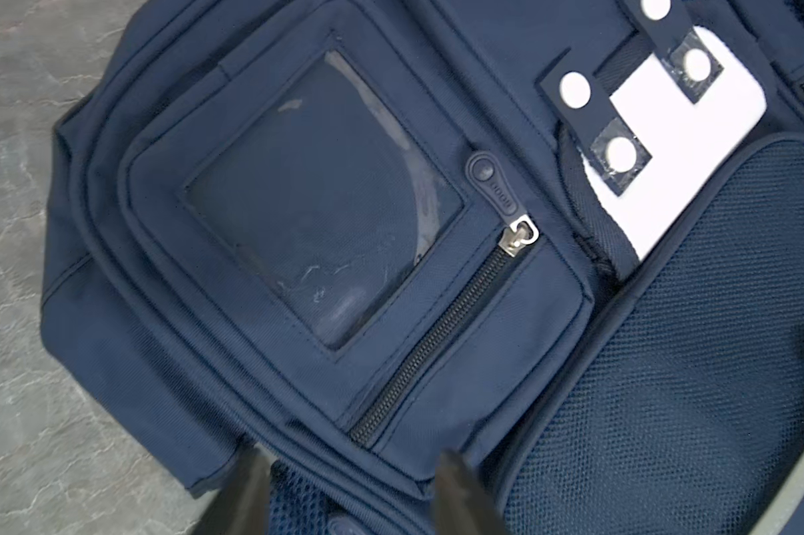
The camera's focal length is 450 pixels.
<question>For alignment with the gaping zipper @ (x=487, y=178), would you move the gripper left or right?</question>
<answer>right</answer>
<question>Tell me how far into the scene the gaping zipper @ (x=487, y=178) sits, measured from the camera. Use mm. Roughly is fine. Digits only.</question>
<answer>174</answer>
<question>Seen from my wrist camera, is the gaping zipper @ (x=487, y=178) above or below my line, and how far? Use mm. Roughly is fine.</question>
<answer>24 up</answer>
